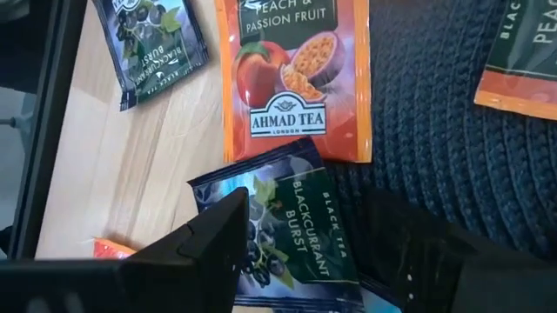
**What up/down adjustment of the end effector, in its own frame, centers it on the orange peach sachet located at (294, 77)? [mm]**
45 mm up

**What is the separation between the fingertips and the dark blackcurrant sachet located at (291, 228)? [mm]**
about 11 mm

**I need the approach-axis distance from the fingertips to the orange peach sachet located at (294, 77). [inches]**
about 0.8 in

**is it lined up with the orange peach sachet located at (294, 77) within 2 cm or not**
no

